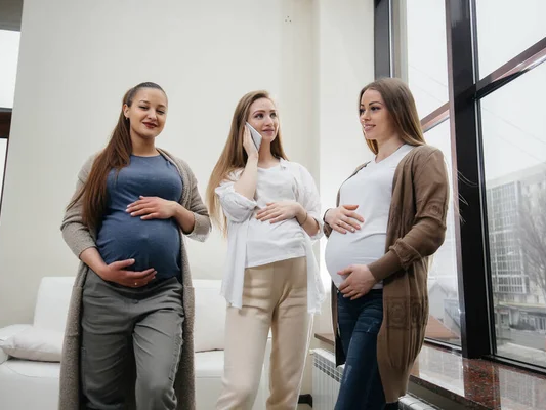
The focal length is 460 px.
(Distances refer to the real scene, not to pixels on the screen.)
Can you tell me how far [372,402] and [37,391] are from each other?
68.0 inches

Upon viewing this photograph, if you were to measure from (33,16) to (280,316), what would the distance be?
2874mm

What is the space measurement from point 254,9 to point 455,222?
7.50 ft

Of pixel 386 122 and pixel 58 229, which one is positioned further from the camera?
pixel 58 229

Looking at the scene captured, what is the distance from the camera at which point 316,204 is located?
1.83 metres

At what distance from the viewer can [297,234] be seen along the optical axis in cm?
166

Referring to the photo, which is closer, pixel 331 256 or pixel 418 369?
pixel 331 256

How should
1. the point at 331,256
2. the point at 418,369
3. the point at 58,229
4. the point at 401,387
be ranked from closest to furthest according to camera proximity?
1. the point at 401,387
2. the point at 331,256
3. the point at 418,369
4. the point at 58,229

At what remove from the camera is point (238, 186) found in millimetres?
1670

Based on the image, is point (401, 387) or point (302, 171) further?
point (302, 171)

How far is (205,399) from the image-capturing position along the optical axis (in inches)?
89.9

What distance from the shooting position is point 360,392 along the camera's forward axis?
1.17 meters

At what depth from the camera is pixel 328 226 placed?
60.2 inches

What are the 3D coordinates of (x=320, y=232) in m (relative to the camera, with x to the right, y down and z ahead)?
(0.18, 0.11, 1.80)

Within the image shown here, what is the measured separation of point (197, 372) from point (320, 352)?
79cm

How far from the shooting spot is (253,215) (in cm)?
168

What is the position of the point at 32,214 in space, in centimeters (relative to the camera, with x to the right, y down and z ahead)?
(-159, 6, 300)

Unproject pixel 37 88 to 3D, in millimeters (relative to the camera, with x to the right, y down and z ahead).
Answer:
(-1617, -798, 3121)

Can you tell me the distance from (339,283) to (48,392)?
162 centimetres

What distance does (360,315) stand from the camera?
1266mm

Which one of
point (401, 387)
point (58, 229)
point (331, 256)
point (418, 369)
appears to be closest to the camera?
point (401, 387)

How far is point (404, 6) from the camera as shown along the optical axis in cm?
318

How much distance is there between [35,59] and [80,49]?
0.31 meters
